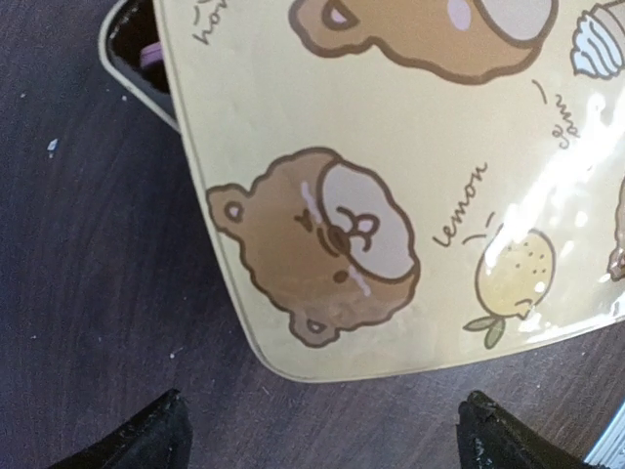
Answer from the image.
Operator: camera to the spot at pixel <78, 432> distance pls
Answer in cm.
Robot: 17.3 centimeters
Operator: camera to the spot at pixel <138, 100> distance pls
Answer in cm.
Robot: 14.2 centimeters
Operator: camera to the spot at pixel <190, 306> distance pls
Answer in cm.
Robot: 16.3 centimeters
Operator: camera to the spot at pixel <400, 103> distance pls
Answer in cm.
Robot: 7.9 centimeters
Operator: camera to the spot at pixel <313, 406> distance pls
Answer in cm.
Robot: 17.9 centimeters
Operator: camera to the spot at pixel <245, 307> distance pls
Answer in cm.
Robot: 10.8 centimeters
